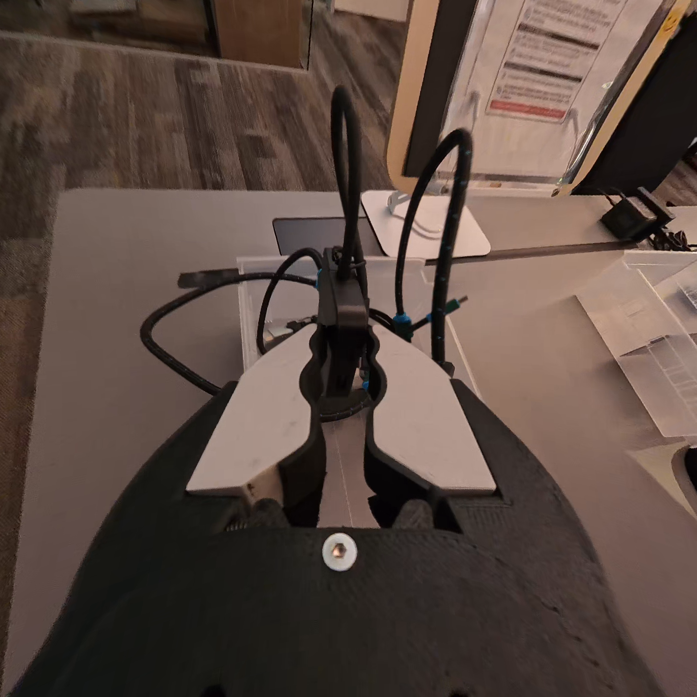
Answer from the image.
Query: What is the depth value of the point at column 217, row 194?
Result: 17.9 inches
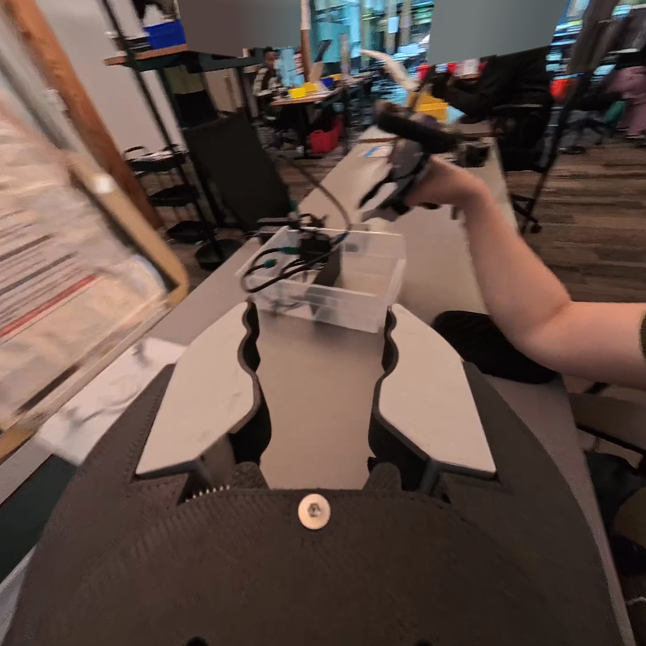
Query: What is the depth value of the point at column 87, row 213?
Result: 13.9 inches
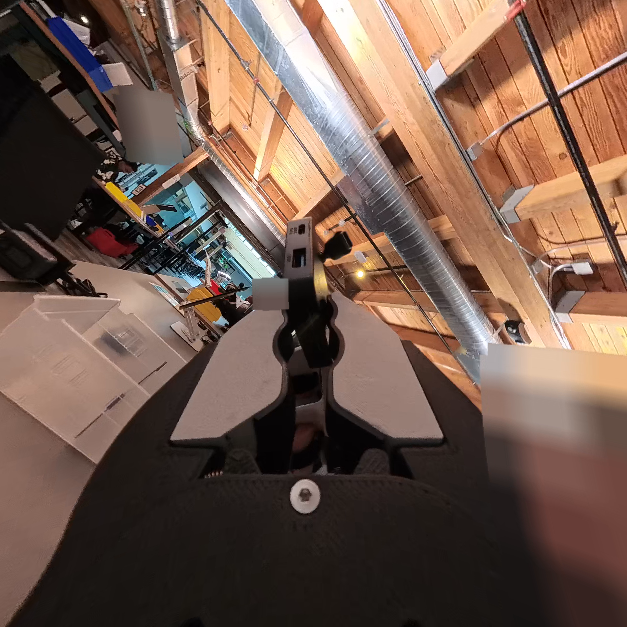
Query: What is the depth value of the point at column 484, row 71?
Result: 78.4 inches
